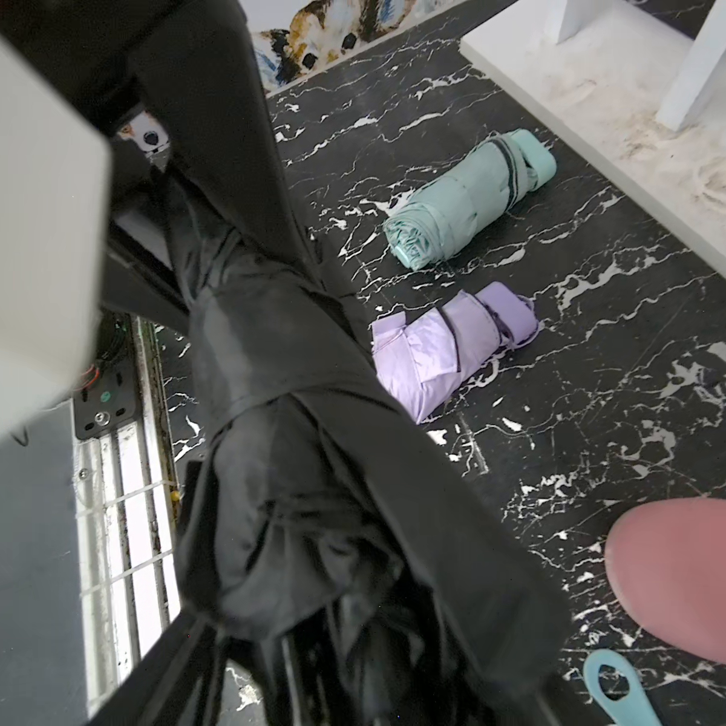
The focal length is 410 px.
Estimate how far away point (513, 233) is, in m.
0.383
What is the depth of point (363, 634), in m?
0.065
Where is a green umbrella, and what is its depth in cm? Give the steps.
Location: (465, 201)
Opposite edges: (393, 255), (539, 141)
Size in pixels = √((539 − 393)² + (255 − 141)²) = 185 px
Physical size ≈ 16.8 cm
Depth = focal length × physical size ÷ size in pixels = 410 × 16.8 ÷ 185 = 37.2 cm
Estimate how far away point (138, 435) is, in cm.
38.7
